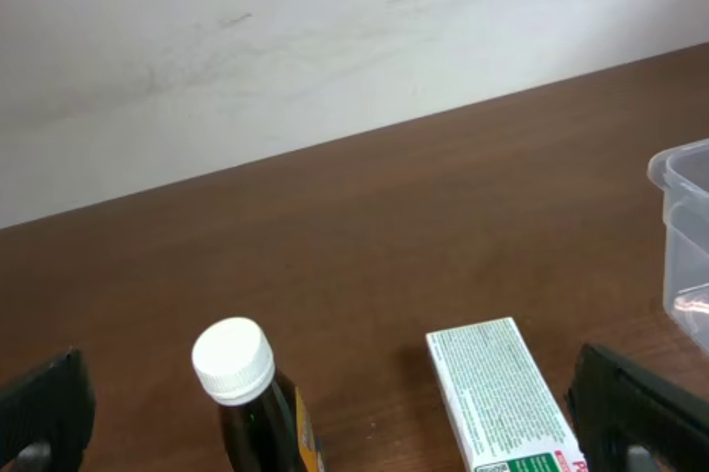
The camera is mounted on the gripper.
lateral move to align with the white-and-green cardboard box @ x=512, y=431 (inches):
right: 3.3
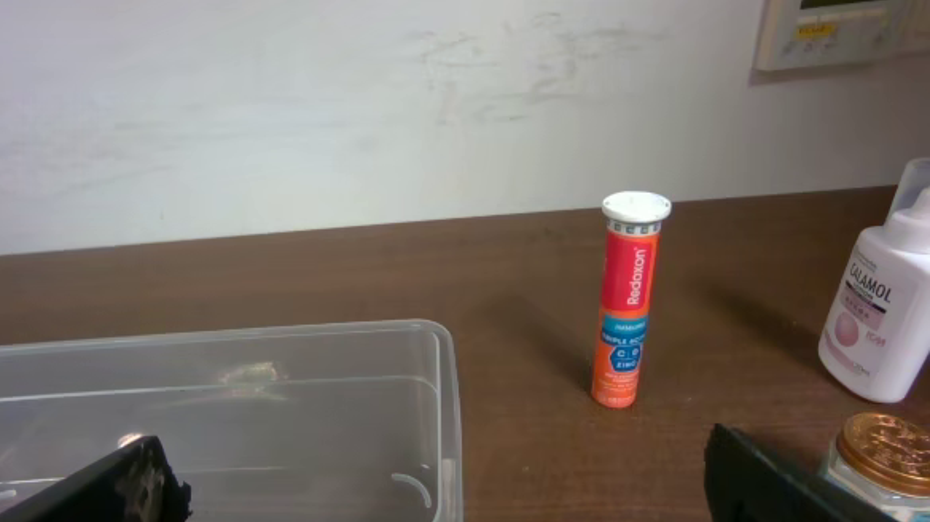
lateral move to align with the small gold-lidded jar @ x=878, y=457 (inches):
right: 8.0
